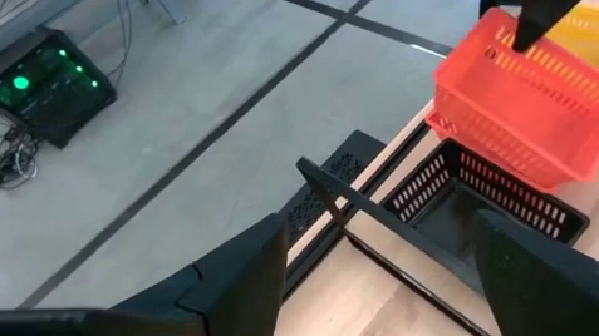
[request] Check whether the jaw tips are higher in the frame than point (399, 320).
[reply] yes
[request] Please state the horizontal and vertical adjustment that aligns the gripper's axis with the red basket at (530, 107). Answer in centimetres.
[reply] right by 18.7 cm; down by 3.8 cm
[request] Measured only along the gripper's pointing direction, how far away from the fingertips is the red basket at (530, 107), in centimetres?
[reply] 32.0 cm
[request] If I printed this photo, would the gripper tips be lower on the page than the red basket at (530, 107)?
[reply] yes
